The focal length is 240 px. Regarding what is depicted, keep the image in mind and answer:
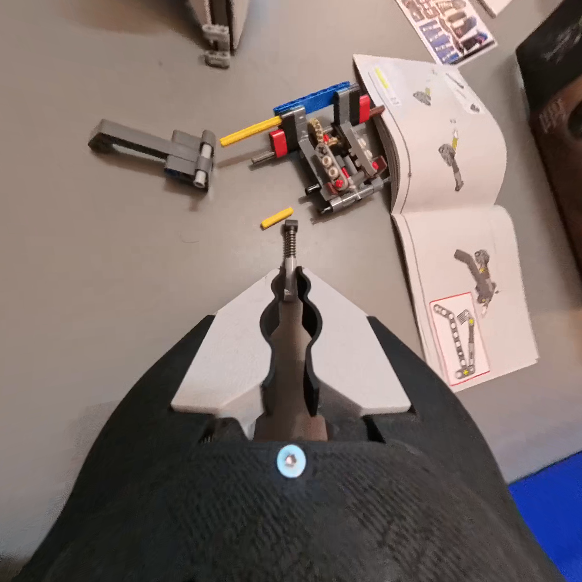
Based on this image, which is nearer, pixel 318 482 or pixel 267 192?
pixel 318 482

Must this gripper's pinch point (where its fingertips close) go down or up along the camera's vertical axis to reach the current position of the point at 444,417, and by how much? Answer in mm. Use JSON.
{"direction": "down", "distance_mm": 46}

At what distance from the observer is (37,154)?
0.432 feet

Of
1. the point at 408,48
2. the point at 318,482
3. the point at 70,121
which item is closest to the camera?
the point at 318,482

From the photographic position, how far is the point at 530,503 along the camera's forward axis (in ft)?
0.518

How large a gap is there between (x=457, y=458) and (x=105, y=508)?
0.071 m

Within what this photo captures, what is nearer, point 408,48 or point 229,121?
point 229,121

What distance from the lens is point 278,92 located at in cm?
17.3

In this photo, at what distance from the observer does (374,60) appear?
197mm

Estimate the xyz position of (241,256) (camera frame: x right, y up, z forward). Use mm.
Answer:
(-31, 21, 152)

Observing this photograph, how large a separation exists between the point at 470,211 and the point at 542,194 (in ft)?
0.314

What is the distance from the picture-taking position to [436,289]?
181 mm

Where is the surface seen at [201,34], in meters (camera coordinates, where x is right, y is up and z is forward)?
(-0.060, 0.173, 0.165)

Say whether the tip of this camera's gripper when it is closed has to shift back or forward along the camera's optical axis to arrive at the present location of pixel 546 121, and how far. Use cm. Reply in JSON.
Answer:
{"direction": "forward", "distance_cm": 7.1}

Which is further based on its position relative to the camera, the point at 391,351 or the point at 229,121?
the point at 229,121

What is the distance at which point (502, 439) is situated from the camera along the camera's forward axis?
0.181 m

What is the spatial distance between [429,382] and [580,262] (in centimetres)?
27.3

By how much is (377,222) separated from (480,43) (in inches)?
8.89

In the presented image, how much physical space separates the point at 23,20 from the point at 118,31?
0.047m

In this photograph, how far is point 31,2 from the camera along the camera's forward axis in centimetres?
14.1

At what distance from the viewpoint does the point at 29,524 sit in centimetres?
11.1

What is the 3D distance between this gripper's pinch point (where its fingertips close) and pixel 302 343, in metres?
0.048

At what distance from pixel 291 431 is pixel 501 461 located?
0.162 metres

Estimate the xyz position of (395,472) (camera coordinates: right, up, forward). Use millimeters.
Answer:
(21, -36, 48)

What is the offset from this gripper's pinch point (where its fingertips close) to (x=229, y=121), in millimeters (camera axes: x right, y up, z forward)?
(-41, 98, 9)

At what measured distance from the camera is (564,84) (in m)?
0.209

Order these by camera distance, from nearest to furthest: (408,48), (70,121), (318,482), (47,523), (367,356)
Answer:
(318,482) → (367,356) → (47,523) → (70,121) → (408,48)
